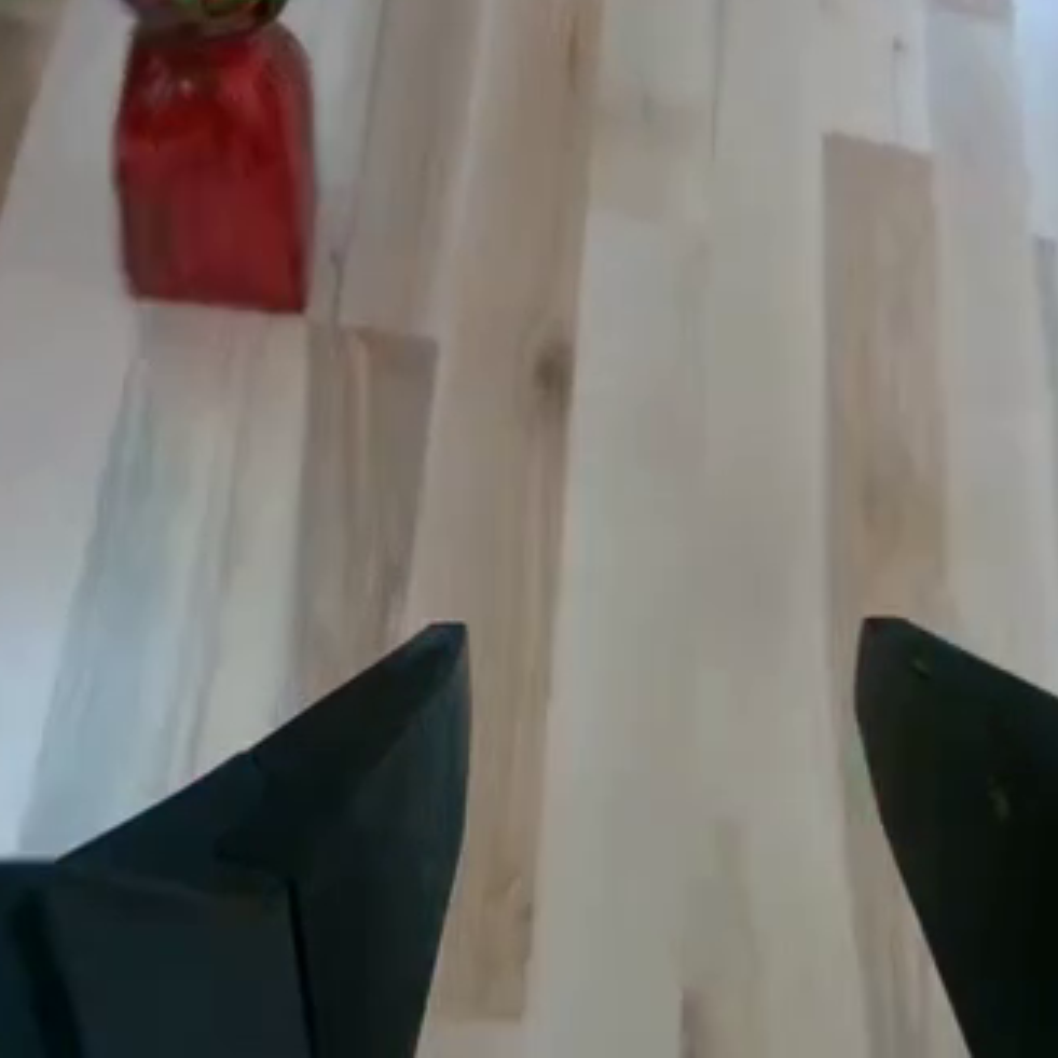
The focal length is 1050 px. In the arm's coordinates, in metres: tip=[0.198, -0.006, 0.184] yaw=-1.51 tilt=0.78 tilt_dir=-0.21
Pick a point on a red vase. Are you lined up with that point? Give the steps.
Red vase: pixel (215, 160)
Going straight down, the gripper lands at: (435, 823)
Offset right in the picture ≈ -0.072 m
Offset up in the picture ≈ 0.151 m
Picture right, in the arm's axes = (cos(yaw), sin(yaw)) = (cos(-1.51), sin(-1.51)) = (0.061, -0.998)
Picture up, in the arm's axes = (-sin(yaw), cos(yaw)) = (0.998, 0.061)
Move = offset right × picture right + offset up × picture up = -0.072 × (0.061, -0.998) + 0.151 × (0.998, 0.061) = (0.146, 0.081) m
New position = tip + move = (0.198, -0.006) + (0.146, 0.081) = (0.344, 0.075) m
Distance to move = √(0.146² + 0.081²) = 0.167 m
Lined up (within 0.02 m)? 0.167 ≥ 0.02, so no
